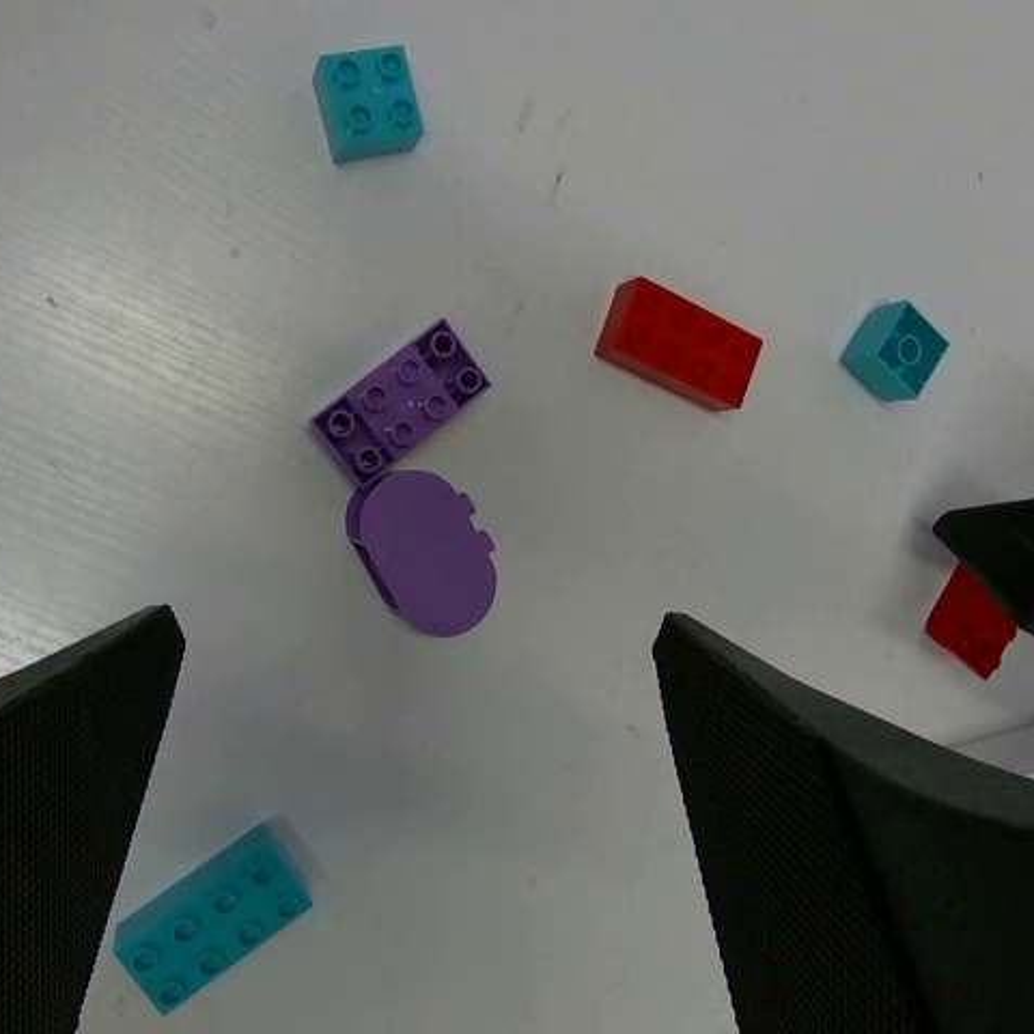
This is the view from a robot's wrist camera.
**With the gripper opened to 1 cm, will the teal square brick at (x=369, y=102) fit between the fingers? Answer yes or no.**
No.

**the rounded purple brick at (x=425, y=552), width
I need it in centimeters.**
Close to 4.1 cm.

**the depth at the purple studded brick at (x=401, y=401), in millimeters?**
Roughly 305 mm from the viewpoint.

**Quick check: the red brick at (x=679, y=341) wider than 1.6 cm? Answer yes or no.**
Yes.

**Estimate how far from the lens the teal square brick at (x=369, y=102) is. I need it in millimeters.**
Approximately 295 mm.

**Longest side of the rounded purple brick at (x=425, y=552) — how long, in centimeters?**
Approximately 6.5 cm.

